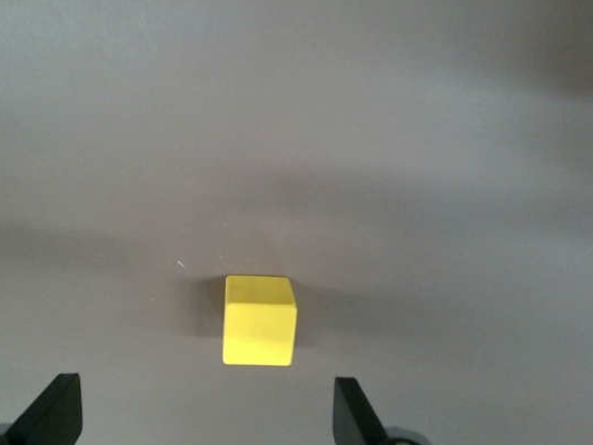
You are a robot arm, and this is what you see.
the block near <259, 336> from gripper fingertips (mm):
139
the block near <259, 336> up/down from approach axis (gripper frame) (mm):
down by 29
